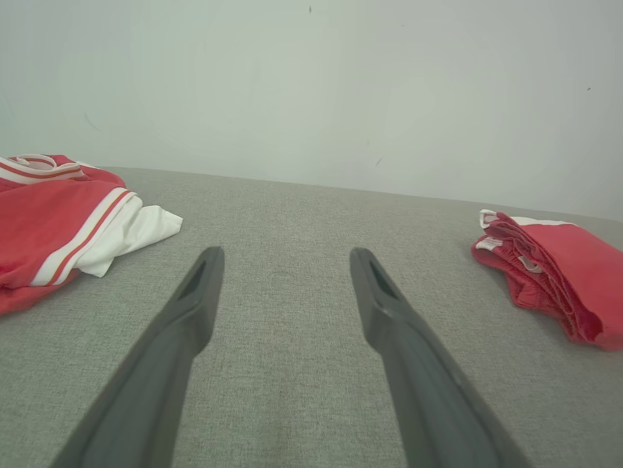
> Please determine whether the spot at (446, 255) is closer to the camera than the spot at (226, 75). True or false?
True
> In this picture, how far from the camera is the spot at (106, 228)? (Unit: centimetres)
25.5
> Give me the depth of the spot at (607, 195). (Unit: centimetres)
78.2
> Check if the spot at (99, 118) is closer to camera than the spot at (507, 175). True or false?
True
